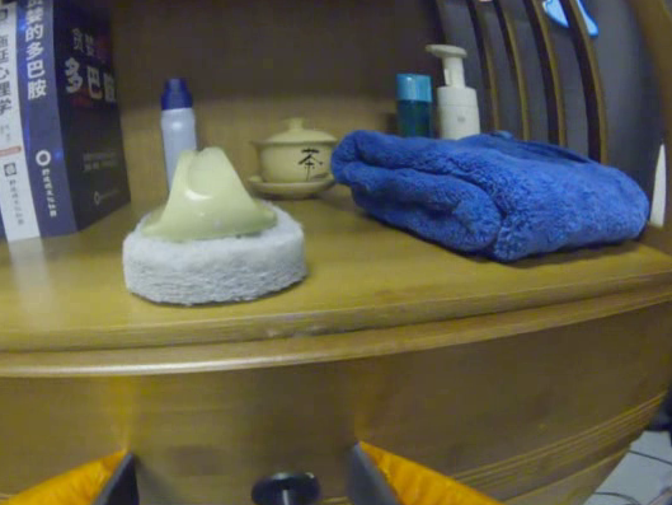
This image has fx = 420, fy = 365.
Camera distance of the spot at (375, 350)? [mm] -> Approx. 128 mm.
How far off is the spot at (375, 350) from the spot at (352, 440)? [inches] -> Approx. 1.6 in.
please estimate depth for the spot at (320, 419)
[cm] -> Approx. 12.8 cm.
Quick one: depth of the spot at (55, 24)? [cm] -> Approx. 22.8 cm.
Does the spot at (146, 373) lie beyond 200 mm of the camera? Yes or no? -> No.
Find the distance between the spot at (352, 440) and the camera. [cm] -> Approx. 13.4 cm.
